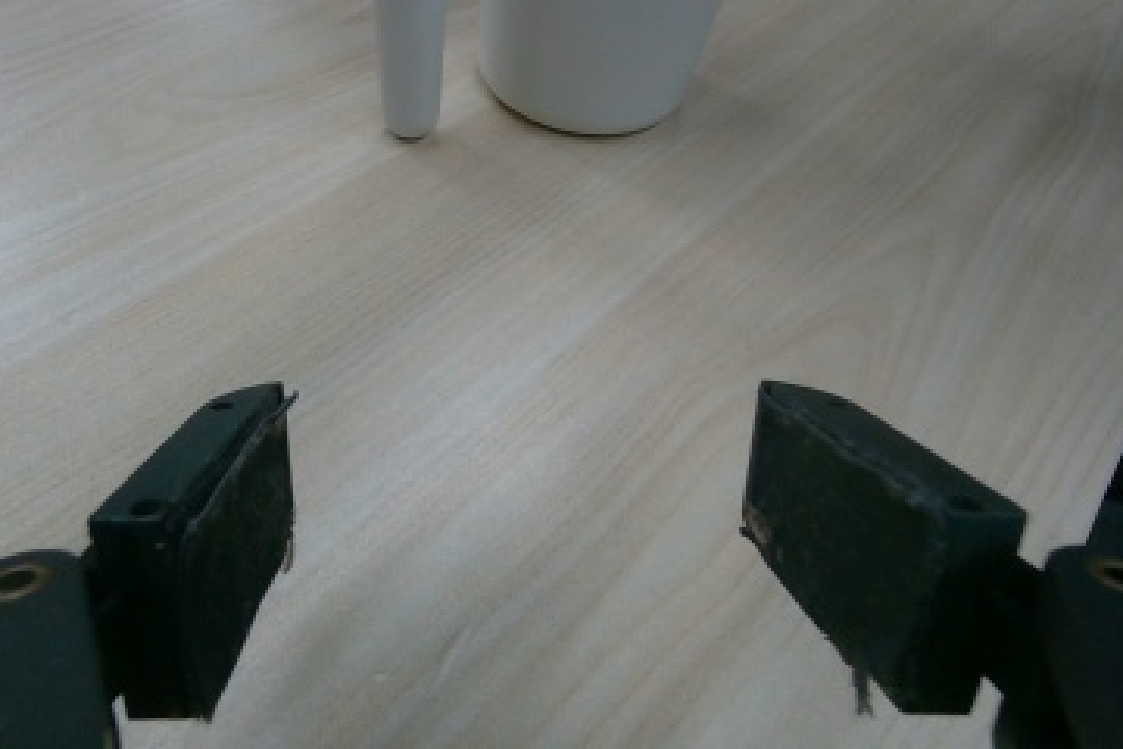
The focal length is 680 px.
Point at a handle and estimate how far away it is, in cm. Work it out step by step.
Location: (419, 85)
Edge pixels: (382, 70), (441, 70)
Span in the image = 441 − 382 = 59 px
Real span ≈ 1.7 cm
Distance = focal length × real span / span in the image = 680 × 1.7 / 59 = 19.6 cm
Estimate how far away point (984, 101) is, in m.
0.256
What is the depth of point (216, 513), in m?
0.071
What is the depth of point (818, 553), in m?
0.080
